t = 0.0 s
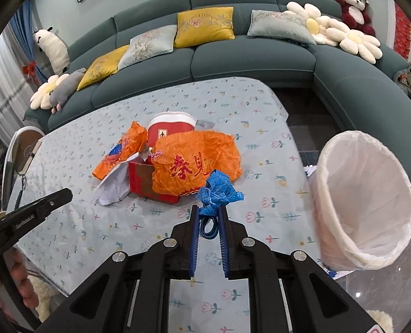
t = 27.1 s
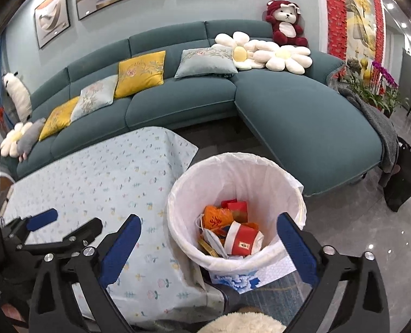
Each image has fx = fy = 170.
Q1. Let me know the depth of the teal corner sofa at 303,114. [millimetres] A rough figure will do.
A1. 577 mm

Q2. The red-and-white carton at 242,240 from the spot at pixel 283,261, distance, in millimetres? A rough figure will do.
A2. 192 mm

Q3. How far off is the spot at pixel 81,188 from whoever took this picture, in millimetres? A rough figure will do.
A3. 404 mm

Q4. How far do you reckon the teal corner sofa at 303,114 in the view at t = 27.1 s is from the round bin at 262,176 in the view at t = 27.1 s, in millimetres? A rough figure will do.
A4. 410 mm

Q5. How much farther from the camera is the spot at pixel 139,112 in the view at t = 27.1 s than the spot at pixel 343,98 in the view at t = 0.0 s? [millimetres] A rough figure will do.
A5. 439 mm

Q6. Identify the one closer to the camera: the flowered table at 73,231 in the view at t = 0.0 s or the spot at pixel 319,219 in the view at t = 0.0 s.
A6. the spot at pixel 319,219 in the view at t = 0.0 s

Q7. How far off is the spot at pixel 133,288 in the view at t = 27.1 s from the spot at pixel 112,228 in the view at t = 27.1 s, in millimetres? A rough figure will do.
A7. 138 mm

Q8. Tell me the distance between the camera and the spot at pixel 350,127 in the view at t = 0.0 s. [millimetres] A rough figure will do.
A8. 459 mm

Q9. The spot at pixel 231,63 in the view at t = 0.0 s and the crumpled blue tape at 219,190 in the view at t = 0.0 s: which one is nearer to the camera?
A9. the crumpled blue tape at 219,190 in the view at t = 0.0 s

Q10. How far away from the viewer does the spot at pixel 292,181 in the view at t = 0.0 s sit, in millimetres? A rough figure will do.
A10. 226 mm

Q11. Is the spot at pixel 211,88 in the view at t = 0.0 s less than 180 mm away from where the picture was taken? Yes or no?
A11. no

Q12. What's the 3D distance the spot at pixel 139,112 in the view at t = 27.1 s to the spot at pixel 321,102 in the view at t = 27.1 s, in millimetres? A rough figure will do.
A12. 998 mm

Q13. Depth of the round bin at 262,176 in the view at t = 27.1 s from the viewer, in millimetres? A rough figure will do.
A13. 371 mm

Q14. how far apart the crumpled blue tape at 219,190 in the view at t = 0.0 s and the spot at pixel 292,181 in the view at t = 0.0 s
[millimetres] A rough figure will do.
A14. 154 mm

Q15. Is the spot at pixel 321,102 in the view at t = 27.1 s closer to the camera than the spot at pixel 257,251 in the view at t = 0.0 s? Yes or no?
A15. no

